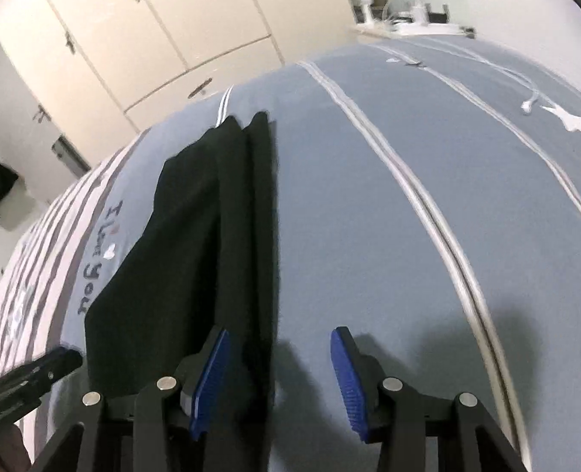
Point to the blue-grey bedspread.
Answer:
(385, 225)

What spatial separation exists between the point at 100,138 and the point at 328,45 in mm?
1121

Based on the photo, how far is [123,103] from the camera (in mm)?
908

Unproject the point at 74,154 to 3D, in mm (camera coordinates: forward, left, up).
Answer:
(970, 1078, 457)

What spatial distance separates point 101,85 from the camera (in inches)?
31.70

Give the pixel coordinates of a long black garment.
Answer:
(201, 242)

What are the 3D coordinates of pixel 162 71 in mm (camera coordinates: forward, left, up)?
(869, 522, 717)

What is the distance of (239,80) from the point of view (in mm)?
995

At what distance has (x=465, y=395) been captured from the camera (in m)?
0.060

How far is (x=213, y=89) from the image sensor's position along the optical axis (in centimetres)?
99.4

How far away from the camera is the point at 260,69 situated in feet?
3.201

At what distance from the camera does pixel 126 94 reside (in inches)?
34.75

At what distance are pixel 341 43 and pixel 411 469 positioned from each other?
4.258 feet

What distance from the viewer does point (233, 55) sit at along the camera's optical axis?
90.7cm
